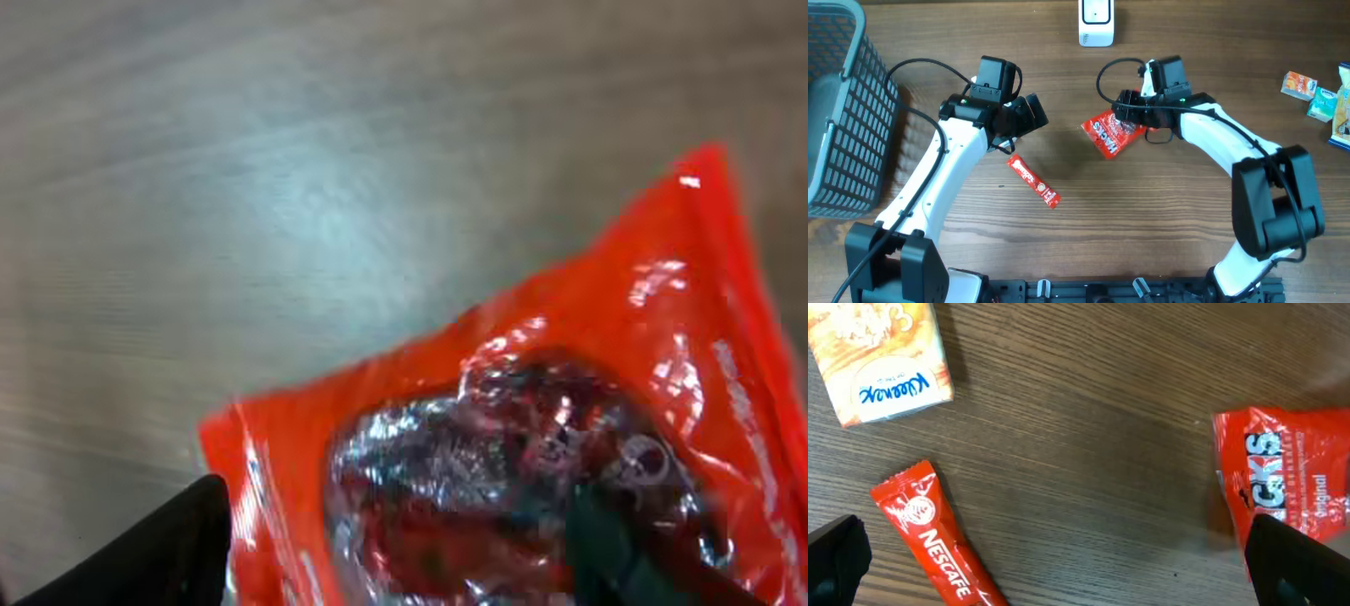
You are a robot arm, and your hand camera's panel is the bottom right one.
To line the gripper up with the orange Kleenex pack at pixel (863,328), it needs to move 8 centimetres to the left.
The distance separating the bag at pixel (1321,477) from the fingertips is 20 centimetres.
